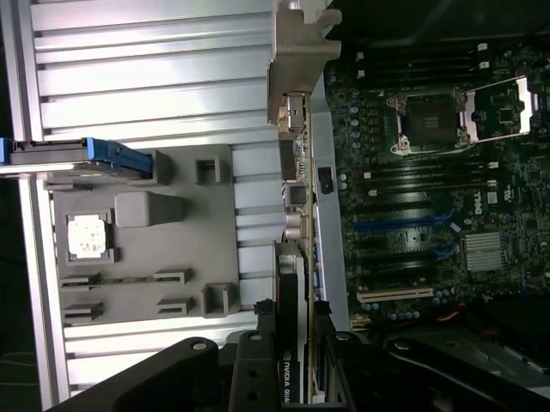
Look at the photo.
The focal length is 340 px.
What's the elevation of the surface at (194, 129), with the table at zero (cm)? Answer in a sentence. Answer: Its height is 0 cm.
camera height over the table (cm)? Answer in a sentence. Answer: The camera is at 42 cm.
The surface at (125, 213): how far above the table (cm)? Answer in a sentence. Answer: It's 15 cm up.
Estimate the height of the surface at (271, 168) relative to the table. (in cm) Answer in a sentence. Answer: It's 0 cm up.
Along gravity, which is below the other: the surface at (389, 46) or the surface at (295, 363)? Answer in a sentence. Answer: The surface at (389, 46) is lower.
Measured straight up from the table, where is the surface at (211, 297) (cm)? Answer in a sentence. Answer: It's 2 cm up.
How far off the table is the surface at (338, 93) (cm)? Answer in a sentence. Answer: It's 2 cm up.
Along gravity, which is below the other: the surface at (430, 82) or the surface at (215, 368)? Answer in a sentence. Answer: The surface at (430, 82) is lower.
